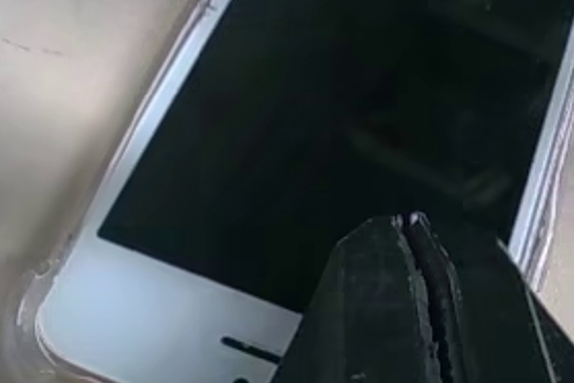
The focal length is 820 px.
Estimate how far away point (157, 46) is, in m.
0.124
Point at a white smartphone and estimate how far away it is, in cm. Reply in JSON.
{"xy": [334, 91], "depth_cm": 12.2}
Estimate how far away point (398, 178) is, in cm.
11.7
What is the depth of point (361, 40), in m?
0.127
